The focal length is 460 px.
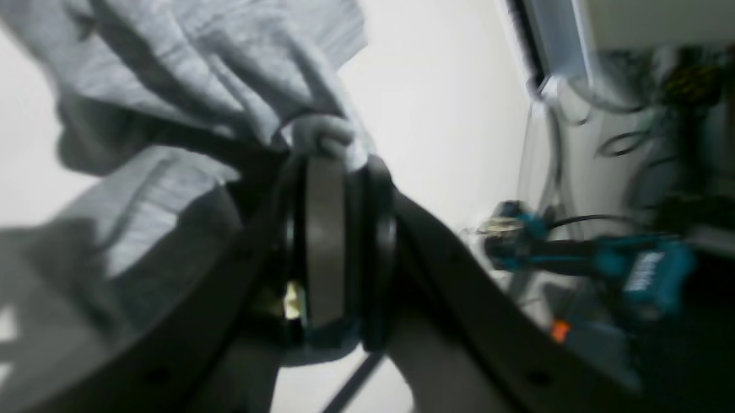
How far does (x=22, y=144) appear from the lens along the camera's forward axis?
0.763 feet

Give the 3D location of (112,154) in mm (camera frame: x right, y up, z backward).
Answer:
(-144, 29, -253)

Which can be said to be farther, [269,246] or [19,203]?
[19,203]

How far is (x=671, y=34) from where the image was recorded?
23.65 inches

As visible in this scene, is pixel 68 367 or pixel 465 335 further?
pixel 68 367

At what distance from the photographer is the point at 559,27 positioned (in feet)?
1.869

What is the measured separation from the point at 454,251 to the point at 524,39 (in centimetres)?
51.5

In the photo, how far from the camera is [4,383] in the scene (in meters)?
0.247

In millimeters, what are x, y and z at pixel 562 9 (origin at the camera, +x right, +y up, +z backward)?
(232, 236, -566)

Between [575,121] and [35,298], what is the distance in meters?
0.647

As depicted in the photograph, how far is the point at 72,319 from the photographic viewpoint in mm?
265

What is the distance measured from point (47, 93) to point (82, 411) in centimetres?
24.6

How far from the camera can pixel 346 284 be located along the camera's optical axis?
93 millimetres

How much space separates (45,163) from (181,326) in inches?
9.19

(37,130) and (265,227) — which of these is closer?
(265,227)

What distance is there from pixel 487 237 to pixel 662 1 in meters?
0.354

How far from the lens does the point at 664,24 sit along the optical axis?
1.950 feet

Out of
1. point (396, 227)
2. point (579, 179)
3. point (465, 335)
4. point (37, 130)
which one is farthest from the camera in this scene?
point (579, 179)

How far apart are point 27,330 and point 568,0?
2.001 feet

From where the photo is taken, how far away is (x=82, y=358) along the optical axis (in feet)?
0.892

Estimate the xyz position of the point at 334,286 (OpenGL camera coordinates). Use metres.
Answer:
(-0.007, -0.016, -0.093)

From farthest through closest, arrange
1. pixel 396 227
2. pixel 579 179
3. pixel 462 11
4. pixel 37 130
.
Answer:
pixel 579 179
pixel 462 11
pixel 37 130
pixel 396 227

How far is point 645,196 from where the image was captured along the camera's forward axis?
0.900 meters
